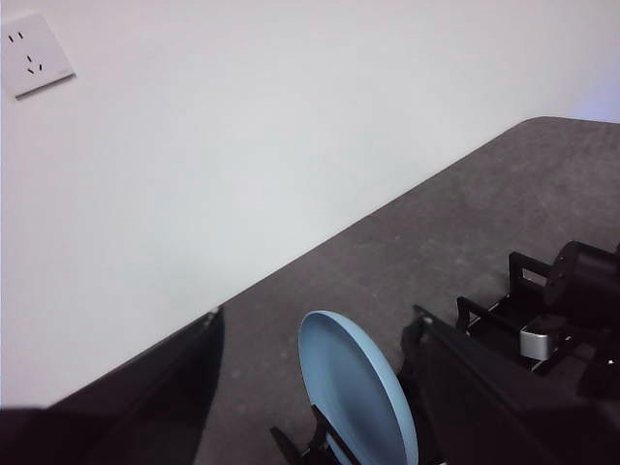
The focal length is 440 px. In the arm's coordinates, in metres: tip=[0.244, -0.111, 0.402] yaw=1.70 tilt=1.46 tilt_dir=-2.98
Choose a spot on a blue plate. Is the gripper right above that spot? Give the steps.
Blue plate: at (354, 392)
Spot straight below the gripper: below the picture
Gap right in the picture ≈ -0.053 m
Gap up in the picture ≈ 0.249 m
Picture right, in the arm's axes = (cos(yaw), sin(yaw)) = (cos(1.70), sin(1.70)) = (-0.129, 0.992)
Picture up, in the arm's axes = (-sin(yaw), cos(yaw)) = (-0.992, -0.129)
Move = gap right × picture right + gap up × picture up = -0.053 × (-0.129, 0.992) + 0.249 × (-0.992, -0.129) = (-0.240, -0.085) m
Target = tip + move = (0.244, -0.111) + (-0.240, -0.085) = (0.004, -0.196) m
Length of the move = √((-0.240)² + (-0.085)²) = 0.255 m
Lined up (within 0.02 m)? 0.255 ≥ 0.02, so no
